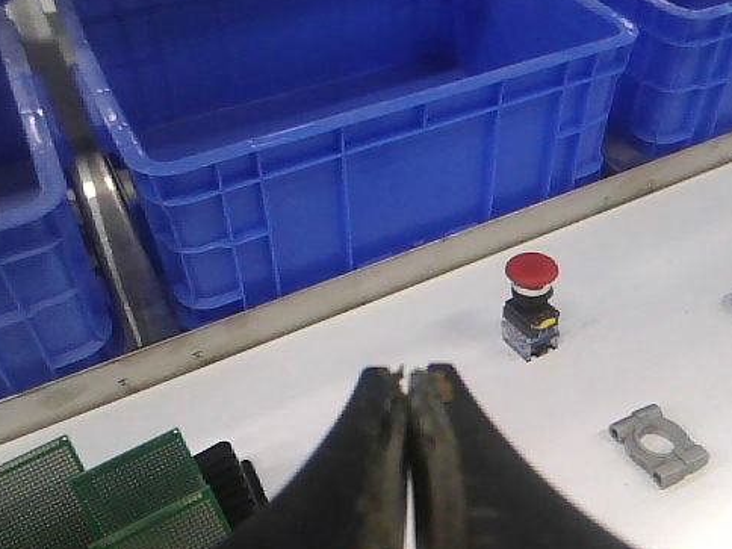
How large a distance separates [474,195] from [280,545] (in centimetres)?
58.8

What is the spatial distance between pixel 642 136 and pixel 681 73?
3.09 inches

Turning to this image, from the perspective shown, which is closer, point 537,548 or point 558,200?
point 537,548

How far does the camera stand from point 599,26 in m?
0.633

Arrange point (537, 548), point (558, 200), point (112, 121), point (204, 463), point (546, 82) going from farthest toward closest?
point (558, 200) → point (546, 82) → point (112, 121) → point (204, 463) → point (537, 548)

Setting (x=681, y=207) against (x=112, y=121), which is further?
(x=681, y=207)

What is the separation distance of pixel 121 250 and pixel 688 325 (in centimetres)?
47.7

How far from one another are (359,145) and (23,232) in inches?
9.01

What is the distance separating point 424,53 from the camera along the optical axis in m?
0.882

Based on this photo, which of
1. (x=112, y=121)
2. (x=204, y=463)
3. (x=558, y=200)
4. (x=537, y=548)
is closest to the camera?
(x=537, y=548)

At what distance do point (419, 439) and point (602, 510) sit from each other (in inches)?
15.48

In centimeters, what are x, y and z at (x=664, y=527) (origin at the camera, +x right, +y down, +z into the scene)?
(17.9, 15.1, 44.3)

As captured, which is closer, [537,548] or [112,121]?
[537,548]

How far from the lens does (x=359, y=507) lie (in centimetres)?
7.9

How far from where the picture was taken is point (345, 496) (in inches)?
3.21

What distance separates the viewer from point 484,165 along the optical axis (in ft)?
2.044

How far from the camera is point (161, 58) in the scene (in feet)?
2.465

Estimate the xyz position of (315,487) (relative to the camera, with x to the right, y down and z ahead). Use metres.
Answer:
(-0.006, 0.024, 0.085)

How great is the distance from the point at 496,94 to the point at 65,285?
1.129 ft

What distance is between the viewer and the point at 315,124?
0.519 m

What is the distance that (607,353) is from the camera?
56.2 cm

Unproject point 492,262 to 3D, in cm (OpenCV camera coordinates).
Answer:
(11.5, -1.1, 67.0)

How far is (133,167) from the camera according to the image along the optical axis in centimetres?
49.1
